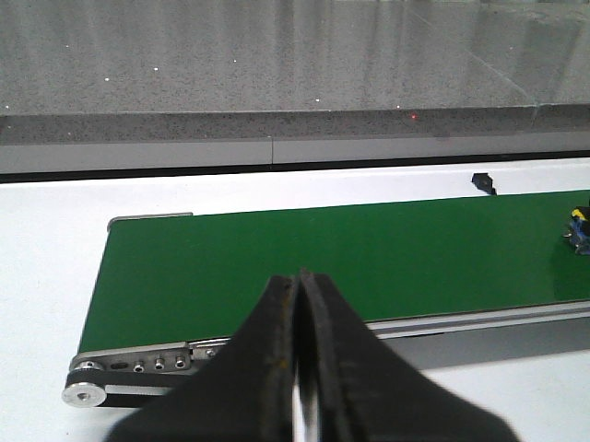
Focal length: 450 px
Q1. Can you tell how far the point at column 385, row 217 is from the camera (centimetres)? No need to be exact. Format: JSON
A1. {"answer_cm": 46}

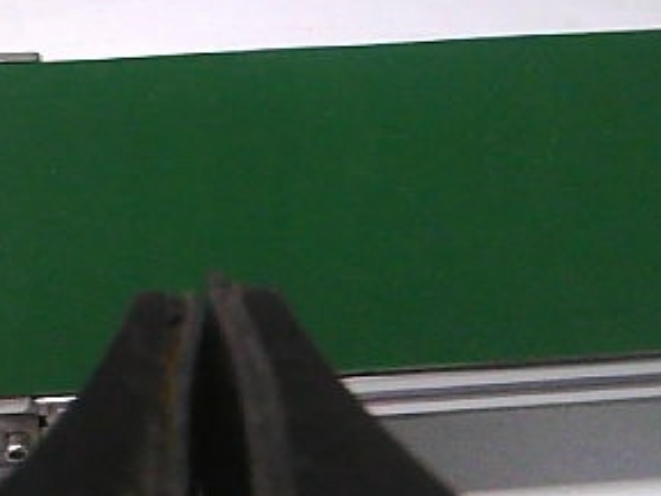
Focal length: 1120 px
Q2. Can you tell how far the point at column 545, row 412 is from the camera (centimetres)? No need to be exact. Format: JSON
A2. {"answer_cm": 39}

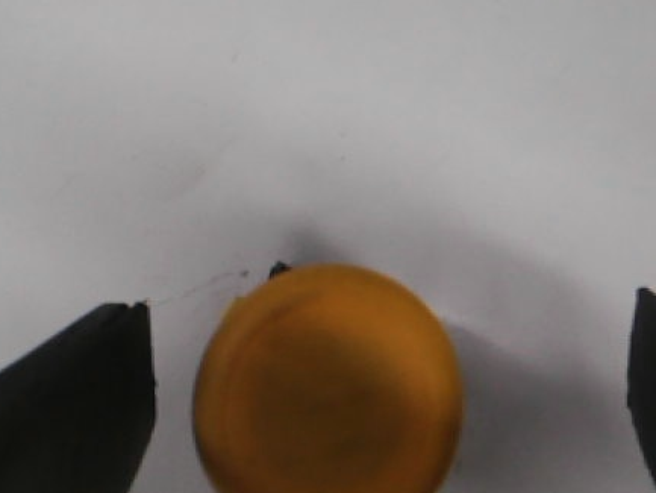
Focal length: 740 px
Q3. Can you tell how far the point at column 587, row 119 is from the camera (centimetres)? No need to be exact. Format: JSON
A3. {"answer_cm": 19}

